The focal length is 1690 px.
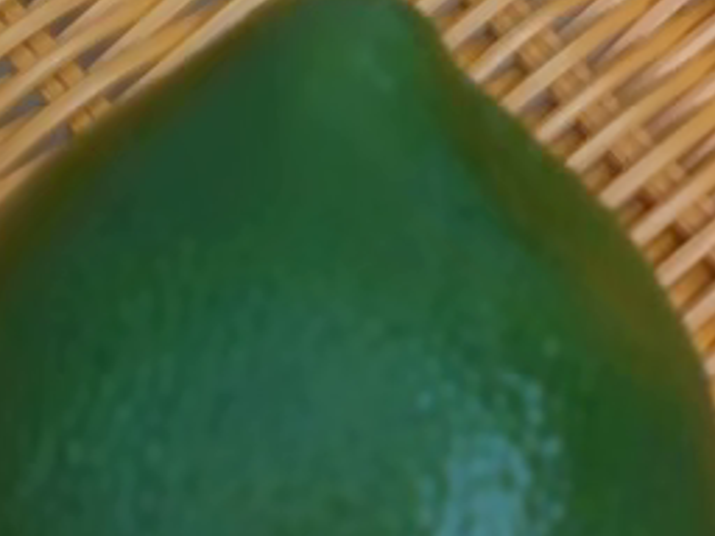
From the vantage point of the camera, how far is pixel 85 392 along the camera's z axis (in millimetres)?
98

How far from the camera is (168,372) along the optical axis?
0.320 feet

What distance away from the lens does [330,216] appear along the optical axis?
102 millimetres

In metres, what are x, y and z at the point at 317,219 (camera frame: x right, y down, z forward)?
(-0.002, -0.003, 0.102)

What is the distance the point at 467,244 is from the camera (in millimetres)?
104

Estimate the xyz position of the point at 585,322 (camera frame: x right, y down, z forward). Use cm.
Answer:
(1.4, 0.3, 10.6)

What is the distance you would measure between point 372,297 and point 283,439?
10mm

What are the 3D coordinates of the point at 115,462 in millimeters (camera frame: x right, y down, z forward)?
(-14, 11, 96)

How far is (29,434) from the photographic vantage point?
0.098m

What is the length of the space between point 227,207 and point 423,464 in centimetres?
2.0

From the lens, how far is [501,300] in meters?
0.102

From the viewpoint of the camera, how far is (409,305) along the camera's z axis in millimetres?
100

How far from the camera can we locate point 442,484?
96 mm

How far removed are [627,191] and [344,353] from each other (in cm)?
10.9

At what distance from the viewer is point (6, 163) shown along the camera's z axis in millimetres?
192
